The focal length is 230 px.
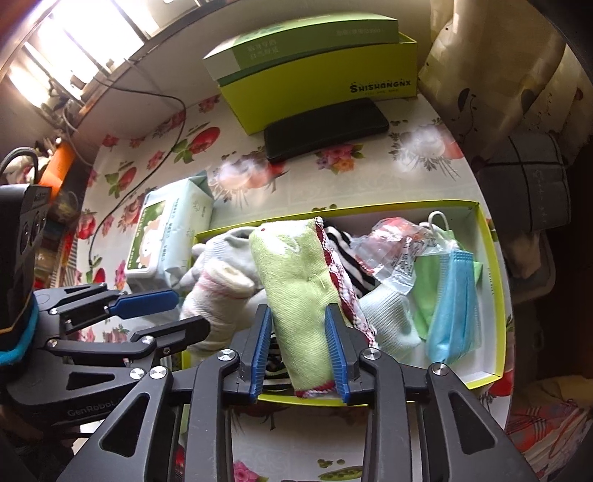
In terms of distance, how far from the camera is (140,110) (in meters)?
0.379

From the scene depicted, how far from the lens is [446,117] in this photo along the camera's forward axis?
249 millimetres

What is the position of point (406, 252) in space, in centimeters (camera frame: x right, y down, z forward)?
(7.9, 0.1, 14.9)

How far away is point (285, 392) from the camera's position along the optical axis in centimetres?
15.9

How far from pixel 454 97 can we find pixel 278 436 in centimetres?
47.3

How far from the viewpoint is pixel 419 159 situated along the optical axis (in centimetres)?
21.7

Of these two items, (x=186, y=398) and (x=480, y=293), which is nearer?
(x=186, y=398)

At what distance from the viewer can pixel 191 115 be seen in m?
0.411

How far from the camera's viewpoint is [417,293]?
0.544ft

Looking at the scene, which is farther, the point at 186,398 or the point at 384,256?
the point at 384,256

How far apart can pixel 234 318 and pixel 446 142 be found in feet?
0.980

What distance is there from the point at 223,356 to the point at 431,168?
25.9 centimetres

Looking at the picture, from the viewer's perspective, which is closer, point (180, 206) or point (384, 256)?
point (384, 256)

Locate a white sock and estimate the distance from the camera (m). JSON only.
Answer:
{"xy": [389, 315], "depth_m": 0.135}

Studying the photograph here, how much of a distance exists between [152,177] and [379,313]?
0.449 meters

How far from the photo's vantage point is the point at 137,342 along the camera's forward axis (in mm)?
93

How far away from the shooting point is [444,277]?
140 millimetres

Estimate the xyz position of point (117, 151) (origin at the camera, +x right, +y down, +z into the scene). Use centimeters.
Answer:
(-48.5, -27.2, 43.2)
